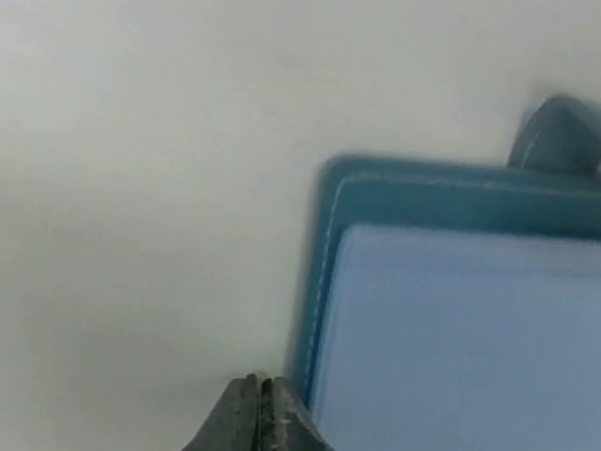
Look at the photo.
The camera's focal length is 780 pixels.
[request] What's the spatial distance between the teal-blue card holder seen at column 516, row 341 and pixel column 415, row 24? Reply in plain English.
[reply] Around 6.8 centimetres, point to point.
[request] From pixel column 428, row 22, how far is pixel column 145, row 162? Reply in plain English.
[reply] Looks like 5.7 centimetres.
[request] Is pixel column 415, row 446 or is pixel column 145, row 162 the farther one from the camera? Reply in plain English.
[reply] Pixel column 415, row 446 is the farther one.
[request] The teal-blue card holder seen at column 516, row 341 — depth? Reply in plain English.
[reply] Somewhere near 16.6 centimetres.
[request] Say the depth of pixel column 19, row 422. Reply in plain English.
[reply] I'd estimate 13.5 centimetres.
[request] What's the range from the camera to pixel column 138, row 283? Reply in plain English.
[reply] About 13.7 centimetres.
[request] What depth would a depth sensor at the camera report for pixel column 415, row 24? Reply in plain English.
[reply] Roughly 14.6 centimetres from the viewpoint.
